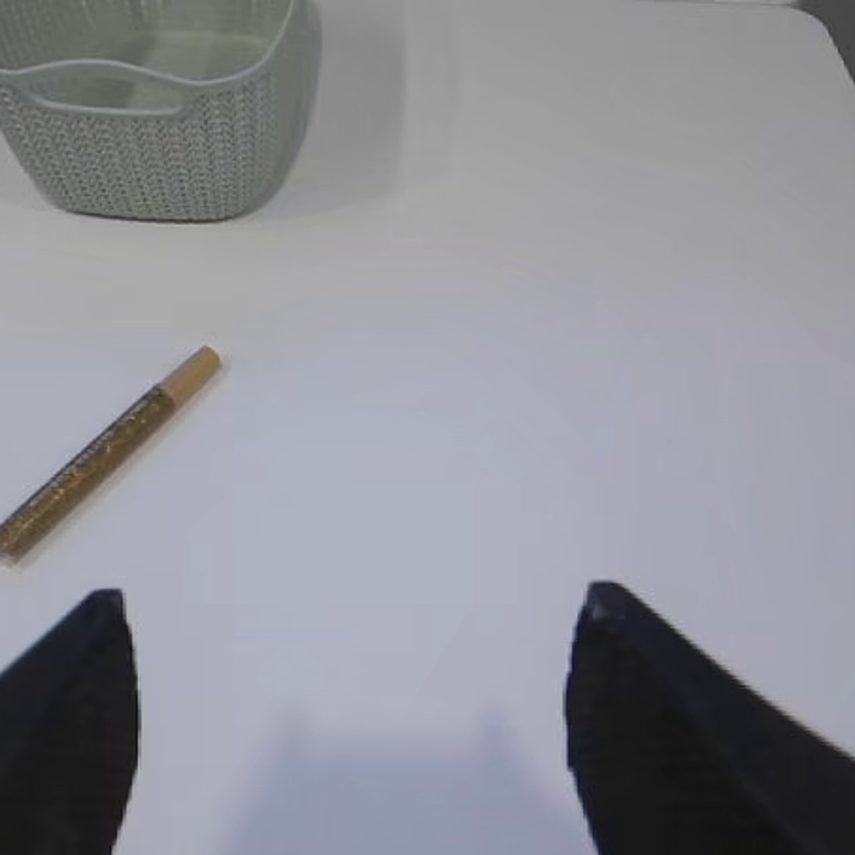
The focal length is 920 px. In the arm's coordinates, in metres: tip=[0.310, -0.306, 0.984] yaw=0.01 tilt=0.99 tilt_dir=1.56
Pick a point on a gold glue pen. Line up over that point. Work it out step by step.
Gold glue pen: pixel (102, 455)
Going straight down, the gripper lands at: (318, 851)
Error right in the image ≈ -0.090 m
Error up in the image ≈ 0.154 m
Image right, in the arm's axes = (cos(yaw), sin(yaw)) = (cos(0.01), sin(0.01)) = (1.000, 0.010)
Image up, in the arm's axes = (-sin(yaw), cos(yaw)) = (-0.010, 1.000)
Move = error right × image right + error up × image up = -0.090 × (1.000, 0.010) + 0.154 × (-0.010, 1.000) = (-0.092, 0.153) m
Goal = tip + move = (0.310, -0.306) + (-0.092, 0.153) = (0.218, -0.153) m
Length of the move = √((-0.092)² + 0.153²) = 0.179 m
Lined up before the move (within 0.02 m)? 0.179 ≥ 0.02, so no
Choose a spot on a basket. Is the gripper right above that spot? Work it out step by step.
Basket: pixel (146, 97)
Going straight down, the gripper lands at: (318, 851)
Error right in the image ≈ -0.079 m
Error up in the image ≈ 0.304 m
Image right, in the arm's axes = (cos(yaw), sin(yaw)) = (cos(0.01), sin(0.01)) = (1.000, 0.010)
Image up, in the arm's axes = (-sin(yaw), cos(yaw)) = (-0.010, 1.000)
Move = error right × image right + error up × image up = -0.079 × (1.000, 0.010) + 0.304 × (-0.010, 1.000) = (-0.082, 0.303) m
Goal = tip + move = (0.310, -0.306) + (-0.082, 0.303) = (0.228, -0.003) m
Length of the move = √((-0.082)² + 0.303²) = 0.314 m
Lined up (within 0.02 m)? 0.314 ≥ 0.02, so no
